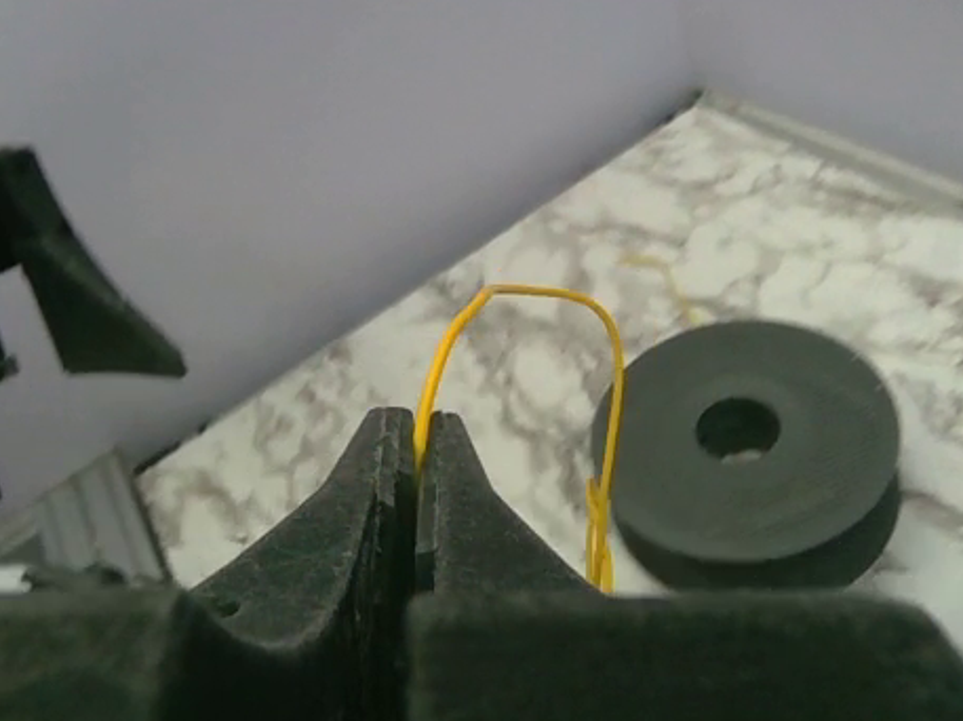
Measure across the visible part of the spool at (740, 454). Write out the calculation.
True size: about 17.2 cm
Endpoints: (618, 454), (896, 454)
Size in pixels = 896 - 618 = 278 px
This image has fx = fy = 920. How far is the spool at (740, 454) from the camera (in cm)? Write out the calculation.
Distance = focal length * true size / size in pixels = 920 * 17.2 / 278 = 56.9 cm
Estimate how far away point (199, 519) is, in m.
0.800
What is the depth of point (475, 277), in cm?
91.4
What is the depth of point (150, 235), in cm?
81.6
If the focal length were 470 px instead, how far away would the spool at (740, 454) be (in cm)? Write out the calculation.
Distance = focal length * true size / size in pixels = 470 * 17.2 / 278 = 29.1 cm
